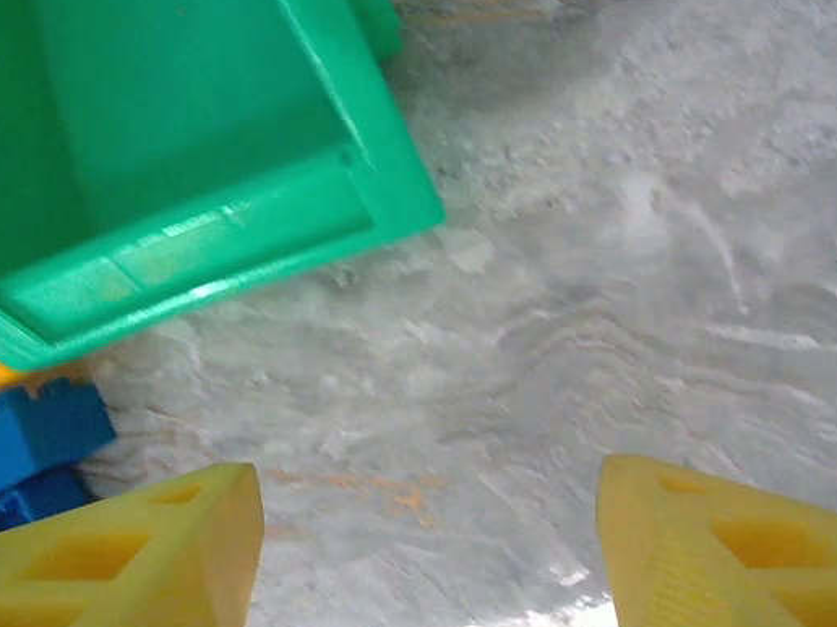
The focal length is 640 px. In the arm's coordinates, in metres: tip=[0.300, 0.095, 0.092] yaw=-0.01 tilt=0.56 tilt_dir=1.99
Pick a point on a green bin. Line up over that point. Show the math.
Green bin: pixel (151, 120)
Spot straight below the gripper: (501, 400)
Error right in the image ~ -0.102 m
Error up in the image ~ 0.082 m
Image right, in the arm's axes = (cos(yaw), sin(yaw)) = (cos(-0.01), sin(-0.01)) = (1.000, -0.010)
Image up, in the arm's axes = (-sin(yaw), cos(yaw)) = (0.010, 1.000)
Move = error right * image right + error up * image up = -0.102 * (1.000, -0.010) + 0.082 * (0.010, 1.000) = (-0.101, 0.083) m
Target = tip + move = (0.300, 0.095) + (-0.101, 0.083) = (0.199, 0.178) m
Distance to move = sqrt((-0.101)**2 + 0.083**2) = 0.131 m
Lined up already (within 0.02 m)? 0.131 >= 0.02, so no
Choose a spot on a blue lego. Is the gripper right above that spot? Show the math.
Blue lego: pixel (28, 436)
Spot straight below the gripper: (501, 400)
Error right in the image ~ -0.122 m
Error up in the image ~ -0.008 m
Image right, in the arm's axes = (cos(yaw), sin(yaw)) = (cos(-0.01), sin(-0.01)) = (1.000, -0.010)
Image up, in the arm's axes = (-sin(yaw), cos(yaw)) = (0.010, 1.000)
Move = error right * image right + error up * image up = -0.122 * (1.000, -0.010) + (-0.008) * (0.010, 1.000) = (-0.122, -0.007) m
Target = tip + move = (0.300, 0.095) + (-0.122, -0.007) = (0.178, 0.088) m
Distance to move = sqrt((-0.122)**2 + (-0.007)**2) = 0.122 m
Lined up (within 0.02 m)? 0.122 >= 0.02, so no
